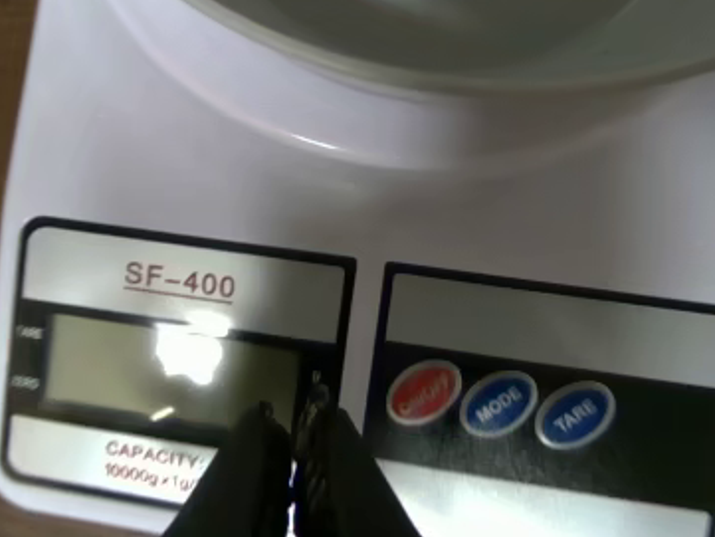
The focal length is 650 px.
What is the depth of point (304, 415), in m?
0.124
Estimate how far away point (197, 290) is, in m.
0.128
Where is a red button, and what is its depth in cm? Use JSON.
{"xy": [424, 389], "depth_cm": 12.4}
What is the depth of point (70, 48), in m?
0.132
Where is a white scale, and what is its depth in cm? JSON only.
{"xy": [276, 226], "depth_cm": 12.6}
